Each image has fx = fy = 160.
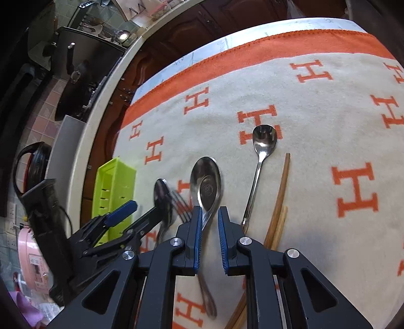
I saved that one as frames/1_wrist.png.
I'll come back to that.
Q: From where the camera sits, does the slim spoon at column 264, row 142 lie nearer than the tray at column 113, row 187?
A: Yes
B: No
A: A
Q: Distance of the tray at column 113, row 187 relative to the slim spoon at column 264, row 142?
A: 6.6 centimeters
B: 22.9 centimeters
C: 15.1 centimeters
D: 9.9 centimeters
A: B
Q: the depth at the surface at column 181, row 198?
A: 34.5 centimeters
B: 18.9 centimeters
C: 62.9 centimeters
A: B
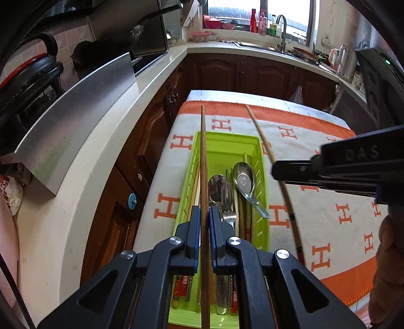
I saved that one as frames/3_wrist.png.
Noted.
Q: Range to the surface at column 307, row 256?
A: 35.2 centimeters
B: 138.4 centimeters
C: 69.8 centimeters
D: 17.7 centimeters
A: D
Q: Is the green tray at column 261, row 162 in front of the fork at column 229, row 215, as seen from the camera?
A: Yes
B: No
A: B
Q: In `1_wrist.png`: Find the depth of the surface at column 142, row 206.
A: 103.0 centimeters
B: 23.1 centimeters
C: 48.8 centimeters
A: B
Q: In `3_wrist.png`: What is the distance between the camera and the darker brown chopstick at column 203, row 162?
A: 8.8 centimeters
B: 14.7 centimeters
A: B
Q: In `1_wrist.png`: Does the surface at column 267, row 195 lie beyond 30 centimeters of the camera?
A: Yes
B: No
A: B
